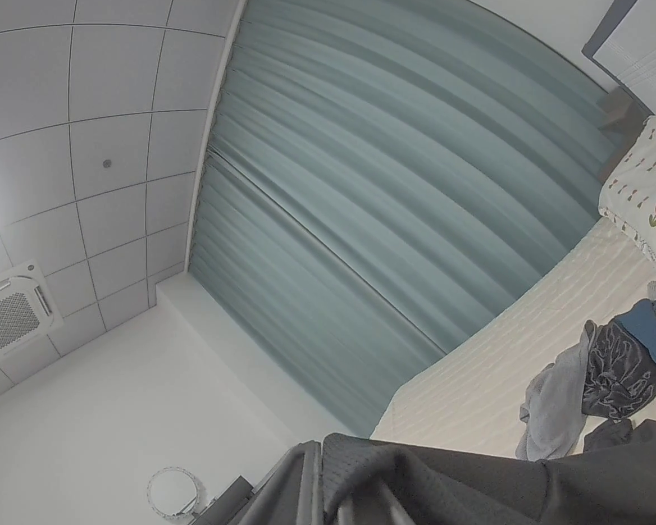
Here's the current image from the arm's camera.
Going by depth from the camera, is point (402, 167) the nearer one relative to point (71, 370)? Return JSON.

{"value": true}

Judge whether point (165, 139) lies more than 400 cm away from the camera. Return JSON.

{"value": false}

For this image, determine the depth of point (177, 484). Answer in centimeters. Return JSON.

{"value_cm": 205}

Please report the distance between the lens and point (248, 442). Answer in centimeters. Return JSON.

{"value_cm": 262}

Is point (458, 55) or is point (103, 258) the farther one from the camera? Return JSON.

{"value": "point (103, 258)"}

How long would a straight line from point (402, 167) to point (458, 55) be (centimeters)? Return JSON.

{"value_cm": 67}

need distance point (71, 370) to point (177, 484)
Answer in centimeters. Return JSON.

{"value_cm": 167}

